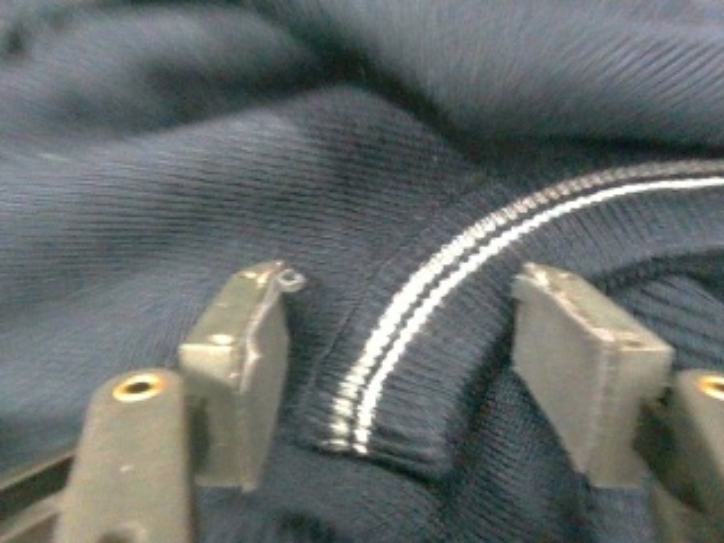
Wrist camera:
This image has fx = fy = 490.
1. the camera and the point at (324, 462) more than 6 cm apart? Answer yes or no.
Yes
